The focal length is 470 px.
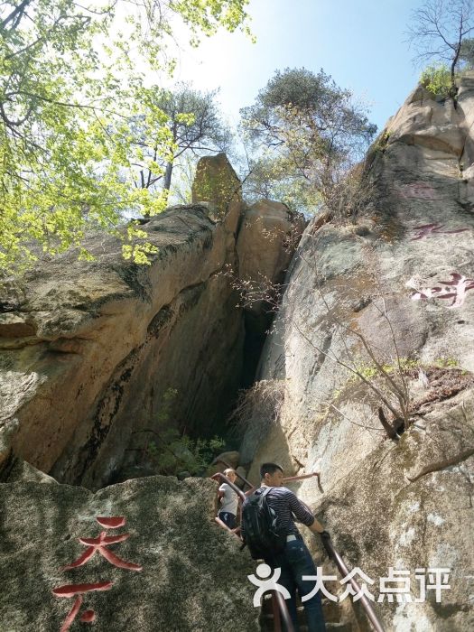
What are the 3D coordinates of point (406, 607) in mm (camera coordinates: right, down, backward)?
(1203, 2063, -3357)

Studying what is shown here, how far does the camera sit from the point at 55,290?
720cm

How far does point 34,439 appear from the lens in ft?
19.3

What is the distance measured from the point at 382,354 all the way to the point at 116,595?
189 inches

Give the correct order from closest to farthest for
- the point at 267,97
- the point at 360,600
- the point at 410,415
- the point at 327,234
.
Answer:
the point at 360,600
the point at 410,415
the point at 327,234
the point at 267,97

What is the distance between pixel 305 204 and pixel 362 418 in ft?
40.3

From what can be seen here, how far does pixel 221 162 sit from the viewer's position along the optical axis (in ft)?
51.0

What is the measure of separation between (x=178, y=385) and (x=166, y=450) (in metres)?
1.97

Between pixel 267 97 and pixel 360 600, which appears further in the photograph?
pixel 267 97

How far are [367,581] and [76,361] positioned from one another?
461 cm

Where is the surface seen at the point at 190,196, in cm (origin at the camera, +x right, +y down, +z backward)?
(-194, -495, -1959)

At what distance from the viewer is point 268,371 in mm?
10812

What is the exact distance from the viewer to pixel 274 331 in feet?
36.1

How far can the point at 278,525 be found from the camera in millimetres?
3674

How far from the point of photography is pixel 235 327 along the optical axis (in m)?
13.9

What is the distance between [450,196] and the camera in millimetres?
10859

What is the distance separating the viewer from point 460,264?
8.43 m

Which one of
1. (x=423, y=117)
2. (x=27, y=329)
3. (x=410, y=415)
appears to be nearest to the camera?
(x=410, y=415)

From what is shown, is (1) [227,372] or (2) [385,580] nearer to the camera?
(2) [385,580]

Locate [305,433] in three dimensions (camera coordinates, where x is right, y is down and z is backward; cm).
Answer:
(109, 188, -755)

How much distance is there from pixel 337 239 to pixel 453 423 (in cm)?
667

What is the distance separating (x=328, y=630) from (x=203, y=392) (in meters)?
8.66

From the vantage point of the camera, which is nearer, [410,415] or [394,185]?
[410,415]
